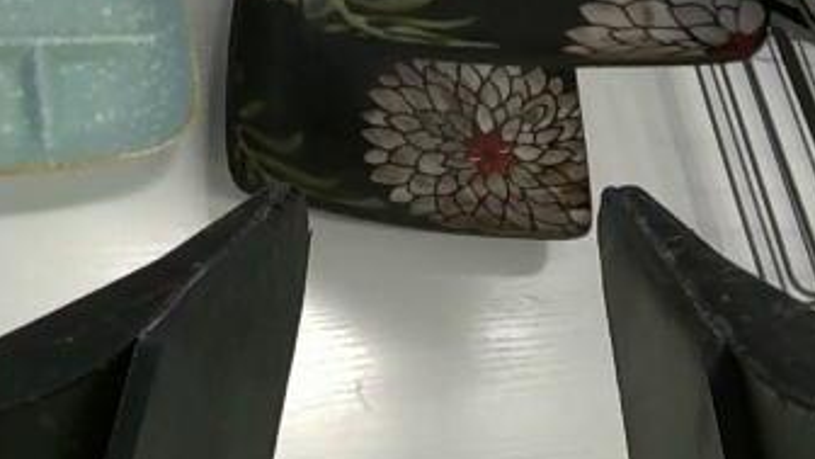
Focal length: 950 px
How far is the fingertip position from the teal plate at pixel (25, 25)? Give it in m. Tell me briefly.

My estimate: 0.345 m.

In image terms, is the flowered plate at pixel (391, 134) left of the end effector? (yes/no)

yes

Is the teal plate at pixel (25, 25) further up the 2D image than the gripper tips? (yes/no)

Yes.

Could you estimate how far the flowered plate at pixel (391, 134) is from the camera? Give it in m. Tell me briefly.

I'd say 0.480 m.

